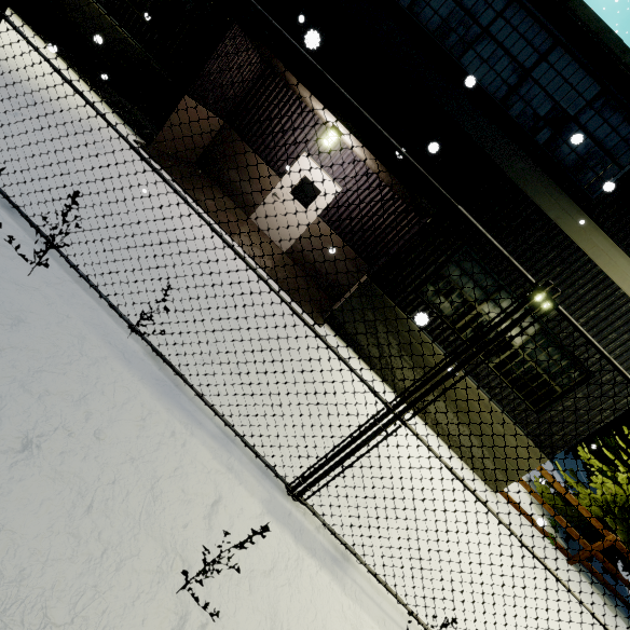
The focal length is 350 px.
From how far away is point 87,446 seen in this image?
2.53 m

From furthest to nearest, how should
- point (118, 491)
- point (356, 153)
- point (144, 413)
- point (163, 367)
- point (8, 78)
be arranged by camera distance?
point (356, 153)
point (8, 78)
point (163, 367)
point (144, 413)
point (118, 491)

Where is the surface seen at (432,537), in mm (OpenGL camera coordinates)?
(1676, -3183, -5031)

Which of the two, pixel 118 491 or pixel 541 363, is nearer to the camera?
pixel 118 491

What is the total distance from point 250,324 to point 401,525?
3.60 metres

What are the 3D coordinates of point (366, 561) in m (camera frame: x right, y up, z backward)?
(0.54, -2.61, -3.74)

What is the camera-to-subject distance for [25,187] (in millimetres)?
4017

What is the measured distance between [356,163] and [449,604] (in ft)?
30.2

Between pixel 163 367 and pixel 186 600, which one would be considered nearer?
pixel 186 600

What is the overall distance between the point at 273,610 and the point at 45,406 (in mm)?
2260

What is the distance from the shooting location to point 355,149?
844 centimetres

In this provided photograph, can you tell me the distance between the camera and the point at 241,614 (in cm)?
248

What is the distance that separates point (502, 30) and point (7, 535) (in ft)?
32.1

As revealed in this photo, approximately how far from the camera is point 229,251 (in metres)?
7.27

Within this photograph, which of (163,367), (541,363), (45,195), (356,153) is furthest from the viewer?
(356,153)

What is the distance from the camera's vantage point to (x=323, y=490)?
13.3 feet

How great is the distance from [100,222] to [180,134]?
549cm

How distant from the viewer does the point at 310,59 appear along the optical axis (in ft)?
8.86

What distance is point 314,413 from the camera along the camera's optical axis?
510cm

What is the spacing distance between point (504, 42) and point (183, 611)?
9.58 meters

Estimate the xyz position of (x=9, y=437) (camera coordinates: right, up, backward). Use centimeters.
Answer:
(-194, -77, -222)

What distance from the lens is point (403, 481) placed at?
5.64 m

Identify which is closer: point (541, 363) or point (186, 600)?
point (186, 600)
